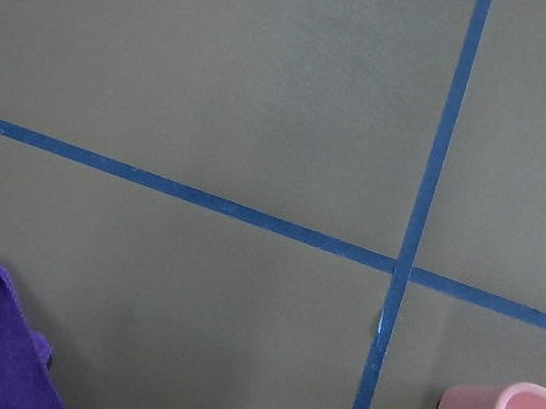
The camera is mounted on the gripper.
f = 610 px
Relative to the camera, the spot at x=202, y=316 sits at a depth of 40 centimeters.
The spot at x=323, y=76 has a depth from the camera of 43 centimeters.
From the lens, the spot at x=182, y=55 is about 43 centimeters away.
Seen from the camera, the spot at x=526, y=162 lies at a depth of 43 centimeters.
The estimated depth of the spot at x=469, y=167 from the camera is 43 centimeters.
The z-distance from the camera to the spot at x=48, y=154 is 41 centimeters.
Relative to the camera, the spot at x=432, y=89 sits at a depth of 44 centimeters.
